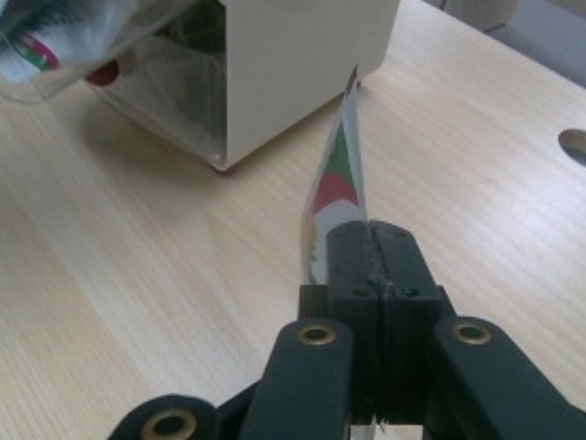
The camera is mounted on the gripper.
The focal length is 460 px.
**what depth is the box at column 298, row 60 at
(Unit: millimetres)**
235 millimetres.

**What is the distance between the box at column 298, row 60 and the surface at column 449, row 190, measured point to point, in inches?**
4.6 inches.

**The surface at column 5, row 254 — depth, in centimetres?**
21.5 centimetres.

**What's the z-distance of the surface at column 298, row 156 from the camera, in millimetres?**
279 millimetres.

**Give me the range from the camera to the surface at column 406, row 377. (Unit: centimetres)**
7.9 centimetres.

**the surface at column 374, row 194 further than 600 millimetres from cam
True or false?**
False.

